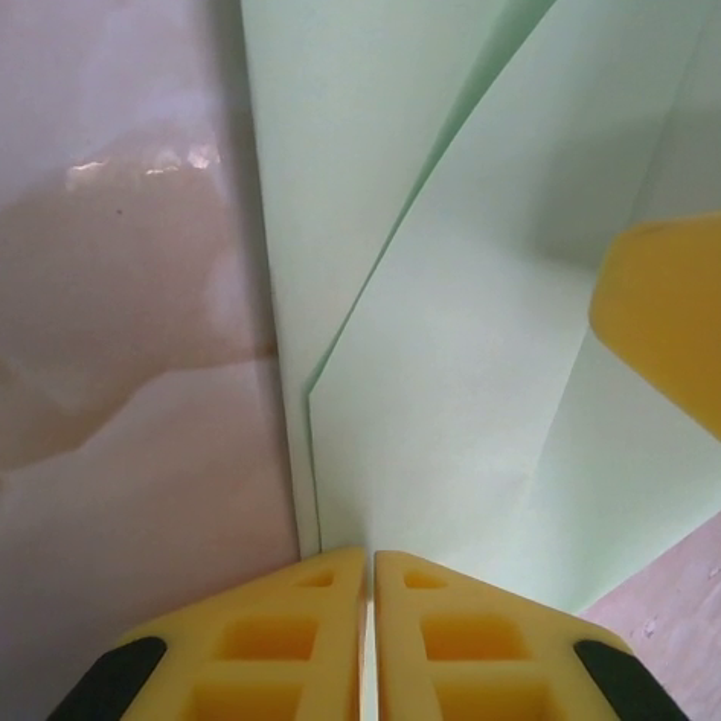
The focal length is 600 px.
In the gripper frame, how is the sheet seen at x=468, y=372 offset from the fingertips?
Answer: Right: 1.6 cm; up: 2.6 cm; forward: 2.0 cm
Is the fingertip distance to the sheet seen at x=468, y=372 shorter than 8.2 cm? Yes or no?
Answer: Yes
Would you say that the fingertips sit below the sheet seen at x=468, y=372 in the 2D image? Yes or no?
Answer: Yes
